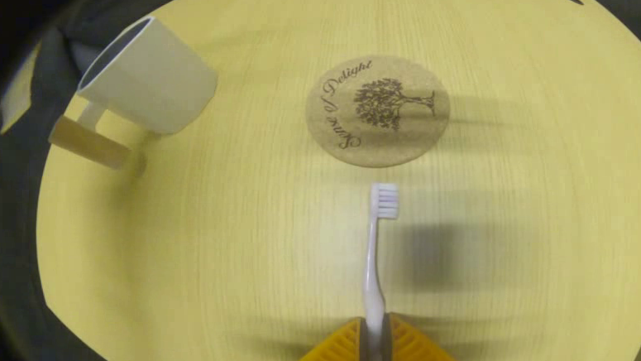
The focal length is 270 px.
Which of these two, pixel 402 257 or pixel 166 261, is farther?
pixel 166 261

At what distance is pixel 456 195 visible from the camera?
0.497ft

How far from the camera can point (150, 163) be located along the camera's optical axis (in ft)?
0.76

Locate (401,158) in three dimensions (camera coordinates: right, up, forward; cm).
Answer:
(5.1, 1.7, 17.0)

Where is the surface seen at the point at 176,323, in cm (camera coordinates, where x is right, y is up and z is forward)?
(-12.7, -12.2, 17.4)

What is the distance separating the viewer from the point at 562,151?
0.460ft

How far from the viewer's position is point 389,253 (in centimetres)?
15.0

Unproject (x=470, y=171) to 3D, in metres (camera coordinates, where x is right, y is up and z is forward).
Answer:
(0.093, 0.010, 0.155)

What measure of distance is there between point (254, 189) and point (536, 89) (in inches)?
9.41

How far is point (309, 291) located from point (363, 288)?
0.04m

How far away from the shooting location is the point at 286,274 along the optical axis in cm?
16.2

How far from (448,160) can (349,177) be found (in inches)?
2.56

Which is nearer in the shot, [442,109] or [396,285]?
[396,285]

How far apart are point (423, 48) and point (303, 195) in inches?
6.98

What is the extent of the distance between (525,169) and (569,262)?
7.9 cm

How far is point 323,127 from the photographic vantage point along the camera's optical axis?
0.19 m

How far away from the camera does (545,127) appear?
15.0 centimetres

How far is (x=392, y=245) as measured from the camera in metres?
0.15

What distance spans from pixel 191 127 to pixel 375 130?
6.42 inches

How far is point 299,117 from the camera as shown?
19.9cm

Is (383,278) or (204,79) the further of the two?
(204,79)
